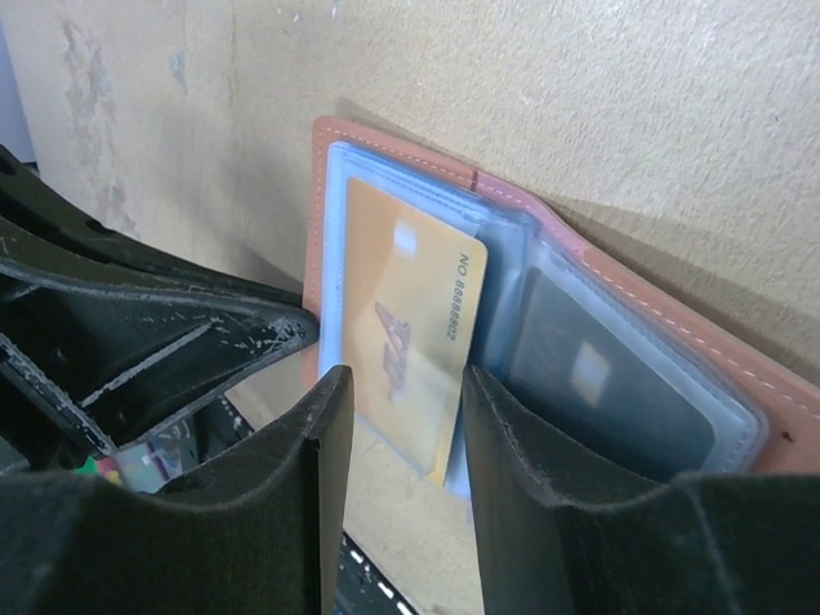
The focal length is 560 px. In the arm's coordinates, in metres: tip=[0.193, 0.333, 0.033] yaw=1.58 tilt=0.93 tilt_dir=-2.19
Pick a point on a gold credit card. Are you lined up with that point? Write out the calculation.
Gold credit card: at (415, 263)
Going straight down, the gripper lands at: (435, 363)
Gap right in the image ≈ -0.007 m
Gap up in the image ≈ 0.027 m
Image right, in the arm's axes = (cos(yaw), sin(yaw)) = (cos(1.58), sin(1.58)) = (-0.009, 1.000)
Image up, in the arm's axes = (-sin(yaw), cos(yaw)) = (-1.000, -0.009)
Move = gap right × image right + gap up × image up = -0.007 × (-0.009, 1.000) + 0.027 × (-1.000, -0.009) = (-0.027, -0.007) m
New position = tip + move = (0.193, 0.333) + (-0.027, -0.007) = (0.166, 0.326) m
Length of the move = √((-0.027)² + (-0.007)²) = 0.028 m
Lined up (within 0.02 m)? 0.028 ≥ 0.02, so no
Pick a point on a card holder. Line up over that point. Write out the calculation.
Card holder: at (818, 437)
Going straight down, the gripper lands at: (435, 363)
Gap right in the image ≈ 0.087 m
Gap up in the image ≈ 0.016 m (measured in the arm's xy plane; from this camera angle, the point appears below the landing spot)
Image right, in the arm's axes = (cos(yaw), sin(yaw)) = (cos(1.58), sin(1.58)) = (-0.009, 1.000)
Image up, in the arm's axes = (-sin(yaw), cos(yaw)) = (-1.000, -0.009)
Move = gap right × image right + gap up × image up = 0.087 × (-0.009, 1.000) + 0.016 × (-1.000, -0.009) = (-0.017, 0.087) m
New position = tip + move = (0.193, 0.333) + (-0.017, 0.087) = (0.176, 0.420) m
Length of the move = √((-0.017)² + 0.087²) = 0.089 m
Lined up before the move (within 0.02 m)? 0.089 ≥ 0.02, so no
